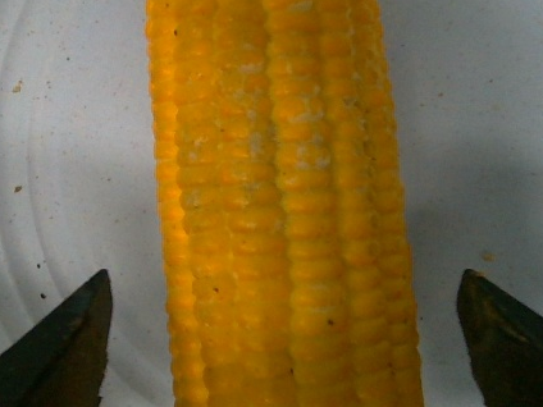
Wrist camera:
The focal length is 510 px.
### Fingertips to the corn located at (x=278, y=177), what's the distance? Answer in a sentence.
From the fingertips, the distance to the corn located at (x=278, y=177) comes to 3 centimetres.

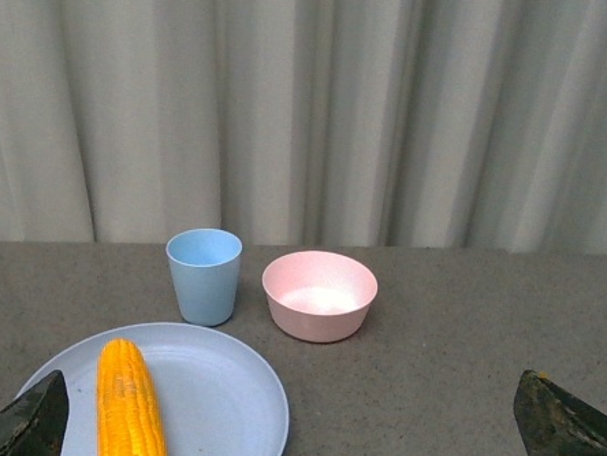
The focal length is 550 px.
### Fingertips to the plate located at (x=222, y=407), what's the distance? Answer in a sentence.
From the fingertips, the distance to the plate located at (x=222, y=407) comes to 38 centimetres.

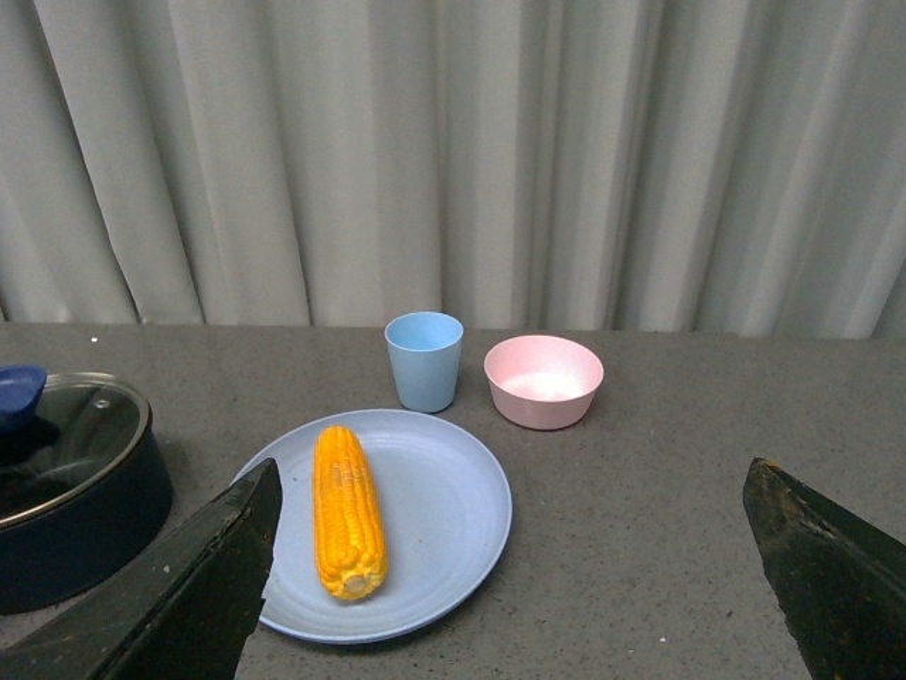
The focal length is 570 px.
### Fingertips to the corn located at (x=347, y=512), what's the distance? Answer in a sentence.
From the fingertips, the distance to the corn located at (x=347, y=512) comes to 32 centimetres.

